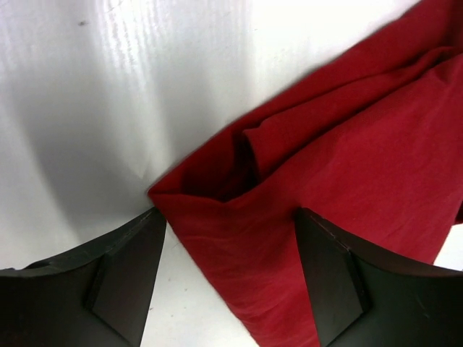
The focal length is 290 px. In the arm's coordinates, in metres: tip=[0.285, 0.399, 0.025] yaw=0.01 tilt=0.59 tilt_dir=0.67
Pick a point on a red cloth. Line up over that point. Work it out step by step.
Red cloth: pixel (359, 144)
Going straight down, the gripper lands at: (229, 212)
Offset right in the picture ≈ 0.070 m
Offset up in the picture ≈ 0.029 m
Picture right, in the arm's axes = (cos(yaw), sin(yaw)) = (cos(0.01), sin(0.01)) = (1.000, 0.010)
Picture up, in the arm's axes = (-sin(yaw), cos(yaw)) = (-0.010, 1.000)
Move = offset right · picture right + offset up · picture up = 0.070 · (1.000, 0.010) + 0.029 · (-0.010, 1.000) = (0.070, 0.030) m
Target = tip + move = (0.285, 0.399) + (0.070, 0.030) = (0.355, 0.429) m
Distance to move = √(0.070² + 0.030²) = 0.076 m
Lined up before the move (within 0.02 m)? 0.076 ≥ 0.02, so no
